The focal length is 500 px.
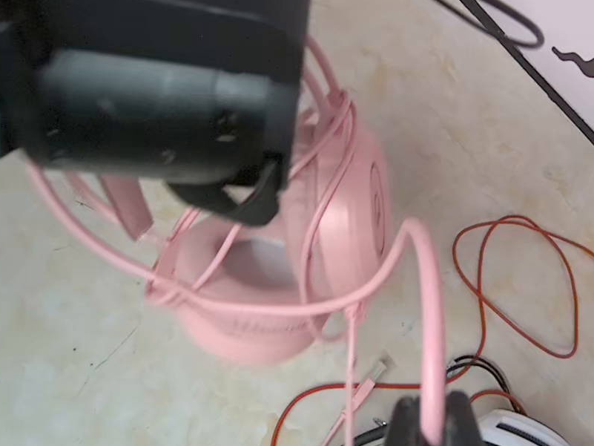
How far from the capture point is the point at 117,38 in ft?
0.354

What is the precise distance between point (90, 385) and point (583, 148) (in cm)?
56.2

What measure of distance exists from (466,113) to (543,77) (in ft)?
0.535

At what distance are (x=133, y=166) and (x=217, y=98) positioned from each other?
27mm

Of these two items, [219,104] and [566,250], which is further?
[566,250]

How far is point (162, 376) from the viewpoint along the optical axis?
462mm

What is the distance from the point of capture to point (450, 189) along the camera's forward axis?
540 mm

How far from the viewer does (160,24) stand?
0.340 feet

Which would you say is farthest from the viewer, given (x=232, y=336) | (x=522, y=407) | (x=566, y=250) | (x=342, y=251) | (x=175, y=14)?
(x=566, y=250)

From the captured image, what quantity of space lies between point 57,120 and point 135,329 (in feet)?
1.225

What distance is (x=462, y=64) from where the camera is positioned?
61.2 cm

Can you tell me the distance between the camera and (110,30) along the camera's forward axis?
0.349 ft

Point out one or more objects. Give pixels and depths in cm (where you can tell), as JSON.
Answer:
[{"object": "pink headset", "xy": [271, 323], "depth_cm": 30.3}, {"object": "pink cable", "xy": [437, 316]}, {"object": "orange-red cable", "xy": [574, 300]}]

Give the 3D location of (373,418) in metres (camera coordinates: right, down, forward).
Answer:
(0.070, 0.154, 0.454)

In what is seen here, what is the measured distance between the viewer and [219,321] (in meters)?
0.314

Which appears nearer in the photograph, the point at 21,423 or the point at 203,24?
the point at 203,24

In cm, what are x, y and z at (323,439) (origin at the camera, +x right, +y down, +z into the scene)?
(2.8, 16.1, 44.7)

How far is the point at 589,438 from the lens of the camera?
17.77 inches
